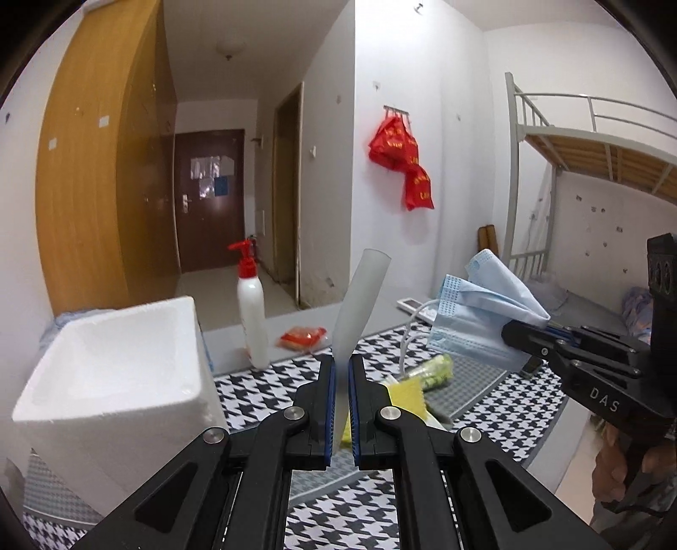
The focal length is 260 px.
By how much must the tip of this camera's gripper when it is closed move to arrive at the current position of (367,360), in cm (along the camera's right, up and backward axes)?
(4.6, -7.7, -29.8)

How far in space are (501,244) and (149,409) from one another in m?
2.680

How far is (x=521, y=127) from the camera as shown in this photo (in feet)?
3.057

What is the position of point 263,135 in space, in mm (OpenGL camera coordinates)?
(-974, 2018, -2759)

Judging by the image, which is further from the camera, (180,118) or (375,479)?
(180,118)

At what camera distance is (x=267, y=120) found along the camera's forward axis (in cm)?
260.4

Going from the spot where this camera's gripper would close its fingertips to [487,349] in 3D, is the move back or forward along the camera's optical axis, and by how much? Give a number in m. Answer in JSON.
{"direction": "forward", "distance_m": 0.034}

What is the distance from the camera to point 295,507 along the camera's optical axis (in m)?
0.188

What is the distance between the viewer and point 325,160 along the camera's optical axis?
5.163 feet

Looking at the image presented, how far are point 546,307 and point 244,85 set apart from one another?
3.920m

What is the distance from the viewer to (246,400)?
33.0 cm

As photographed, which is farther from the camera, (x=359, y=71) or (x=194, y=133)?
(x=194, y=133)

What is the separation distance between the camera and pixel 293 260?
2.910 m

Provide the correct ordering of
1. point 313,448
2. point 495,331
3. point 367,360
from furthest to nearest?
point 367,360
point 495,331
point 313,448

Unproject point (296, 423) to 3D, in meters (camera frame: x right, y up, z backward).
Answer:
(-0.014, -0.041, -0.075)

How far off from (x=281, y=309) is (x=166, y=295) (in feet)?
3.804

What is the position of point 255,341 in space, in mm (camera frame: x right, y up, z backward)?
(-128, -71, -375)

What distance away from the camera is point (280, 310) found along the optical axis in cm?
234.1

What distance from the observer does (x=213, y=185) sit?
10.319 feet

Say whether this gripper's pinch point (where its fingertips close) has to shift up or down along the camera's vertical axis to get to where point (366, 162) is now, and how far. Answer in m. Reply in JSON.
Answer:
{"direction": "up", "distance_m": 0.786}

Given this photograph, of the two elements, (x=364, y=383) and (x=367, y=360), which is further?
(x=367, y=360)

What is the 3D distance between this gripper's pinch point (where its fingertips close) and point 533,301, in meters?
0.147

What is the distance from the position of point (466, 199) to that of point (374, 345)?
192.5 centimetres

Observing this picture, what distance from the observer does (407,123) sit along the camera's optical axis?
137.5 cm

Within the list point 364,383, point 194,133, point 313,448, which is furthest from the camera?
point 194,133

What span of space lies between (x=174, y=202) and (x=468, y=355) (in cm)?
389.6

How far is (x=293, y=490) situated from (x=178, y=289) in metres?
3.206
